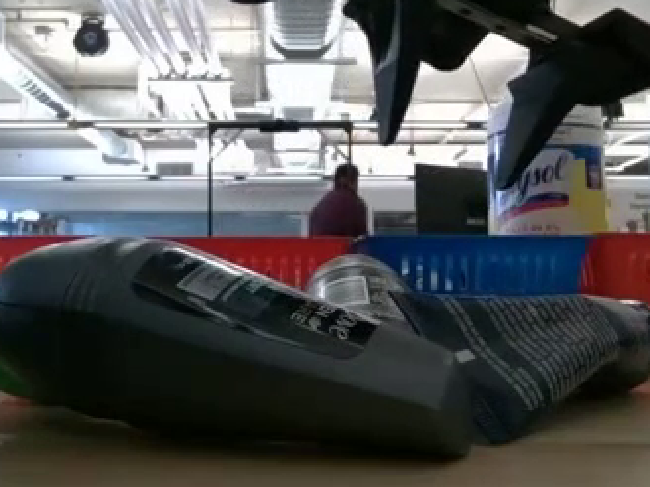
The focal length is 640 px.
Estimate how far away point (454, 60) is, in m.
0.388
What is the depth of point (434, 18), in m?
0.364
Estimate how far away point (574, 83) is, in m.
0.298
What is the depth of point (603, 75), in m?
0.300
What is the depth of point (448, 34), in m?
0.372
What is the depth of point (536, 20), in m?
0.319
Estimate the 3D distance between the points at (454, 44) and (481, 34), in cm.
1.7
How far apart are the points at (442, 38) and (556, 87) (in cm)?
9.4
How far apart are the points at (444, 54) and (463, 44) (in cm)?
1.3
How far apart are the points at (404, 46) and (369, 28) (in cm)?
3.8
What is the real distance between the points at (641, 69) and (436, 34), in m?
0.109
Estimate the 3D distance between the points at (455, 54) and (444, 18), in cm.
2.8
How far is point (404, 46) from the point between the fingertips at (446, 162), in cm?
5.8
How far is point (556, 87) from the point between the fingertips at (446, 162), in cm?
6.1
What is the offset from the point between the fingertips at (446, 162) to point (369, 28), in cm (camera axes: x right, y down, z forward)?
-3.5, -6.6, 1.1
